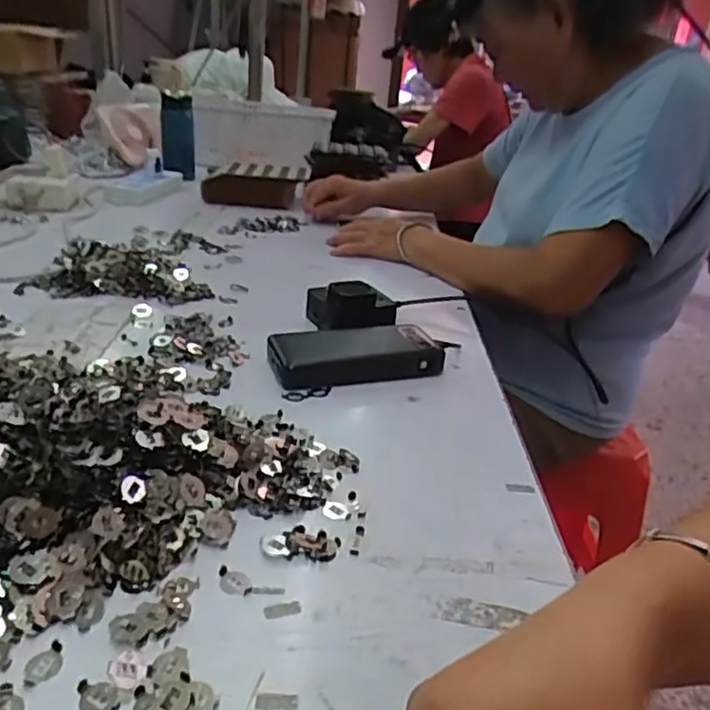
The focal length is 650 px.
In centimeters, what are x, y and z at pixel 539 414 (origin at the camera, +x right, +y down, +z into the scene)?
(26.7, 8.6, 94.6)

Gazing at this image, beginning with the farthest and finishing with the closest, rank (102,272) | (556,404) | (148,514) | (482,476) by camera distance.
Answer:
1. (556,404)
2. (102,272)
3. (482,476)
4. (148,514)

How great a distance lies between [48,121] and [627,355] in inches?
55.08

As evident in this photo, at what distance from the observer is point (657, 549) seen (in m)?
0.301

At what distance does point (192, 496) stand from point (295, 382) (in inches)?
7.20

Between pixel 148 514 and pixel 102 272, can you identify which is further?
pixel 102 272

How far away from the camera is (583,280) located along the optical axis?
77.1 cm

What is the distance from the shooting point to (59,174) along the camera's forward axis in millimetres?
1070

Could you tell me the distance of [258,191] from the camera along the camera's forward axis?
1.185 m

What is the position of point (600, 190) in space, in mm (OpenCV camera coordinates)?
(279, -187, 744)

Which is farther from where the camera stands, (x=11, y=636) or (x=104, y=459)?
(x=104, y=459)

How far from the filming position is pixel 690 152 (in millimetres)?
737

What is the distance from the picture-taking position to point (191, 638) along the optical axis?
0.330 metres

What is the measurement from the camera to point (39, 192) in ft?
3.376

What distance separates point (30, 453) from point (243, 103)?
1.488m

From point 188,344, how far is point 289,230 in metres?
0.471

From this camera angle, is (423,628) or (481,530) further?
(481,530)

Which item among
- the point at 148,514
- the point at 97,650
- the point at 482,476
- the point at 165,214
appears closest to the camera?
the point at 97,650

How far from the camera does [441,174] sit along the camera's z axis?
1.186 metres

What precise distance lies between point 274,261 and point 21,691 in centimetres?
67.1

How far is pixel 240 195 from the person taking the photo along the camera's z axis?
3.919 ft

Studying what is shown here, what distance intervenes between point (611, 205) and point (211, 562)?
0.595m

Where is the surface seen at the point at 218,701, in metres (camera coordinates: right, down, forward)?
(-0.063, 0.160, 0.302)
